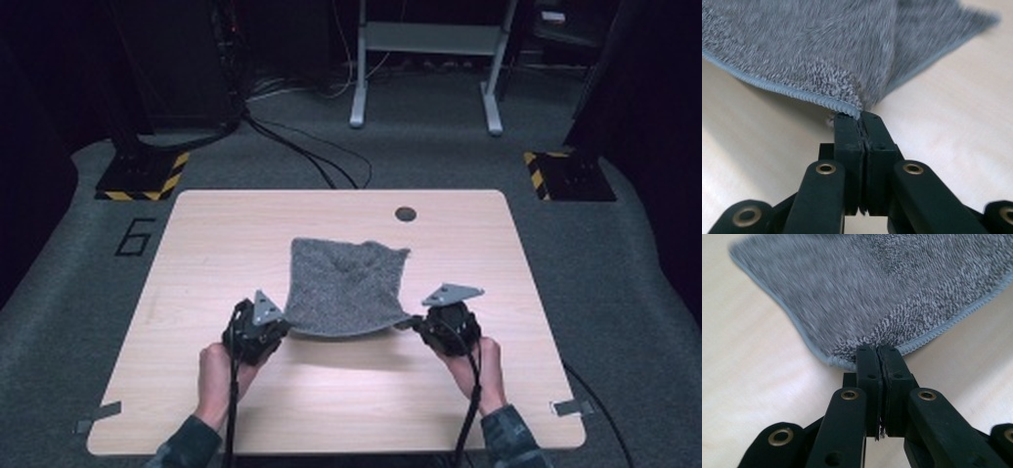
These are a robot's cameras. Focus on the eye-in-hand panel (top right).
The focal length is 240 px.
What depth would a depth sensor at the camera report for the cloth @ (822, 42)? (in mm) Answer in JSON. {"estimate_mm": 223}
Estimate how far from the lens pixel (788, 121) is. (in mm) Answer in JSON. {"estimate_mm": 198}
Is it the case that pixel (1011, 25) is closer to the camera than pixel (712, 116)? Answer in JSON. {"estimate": false}
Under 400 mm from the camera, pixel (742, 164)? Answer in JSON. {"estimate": true}
